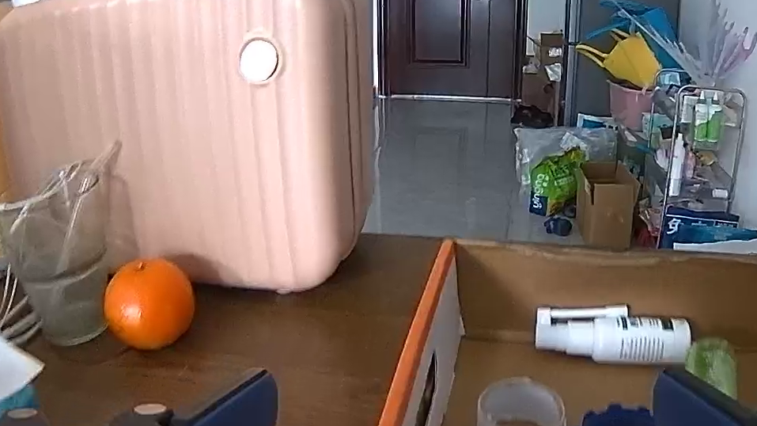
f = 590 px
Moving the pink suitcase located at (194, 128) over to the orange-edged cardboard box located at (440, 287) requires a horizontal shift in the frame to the right.
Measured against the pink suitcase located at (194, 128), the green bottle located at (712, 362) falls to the right in the image.
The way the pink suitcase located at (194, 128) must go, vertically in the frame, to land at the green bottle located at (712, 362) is down.
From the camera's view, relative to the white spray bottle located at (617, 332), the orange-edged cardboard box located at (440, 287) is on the left.
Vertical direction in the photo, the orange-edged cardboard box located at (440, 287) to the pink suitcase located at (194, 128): up.
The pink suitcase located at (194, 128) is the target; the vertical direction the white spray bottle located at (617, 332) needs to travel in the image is up.
